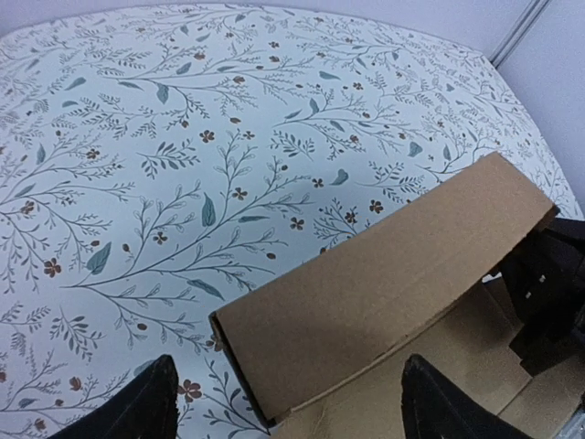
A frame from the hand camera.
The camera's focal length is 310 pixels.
Input: Nearer to camera: point (494, 12), or point (99, 379)?
Output: point (99, 379)
Input: Nearer to camera: point (530, 94), or point (171, 275)?
Output: point (171, 275)
Input: Nearer to camera: point (70, 372), or point (308, 138)?
Output: point (70, 372)
Input: How long would a straight line from point (530, 94) to point (308, 138) be? [inches]
Output: ~27.1 in
Input: distance camera point (93, 181)
[inches]
Output: ~10.6 in
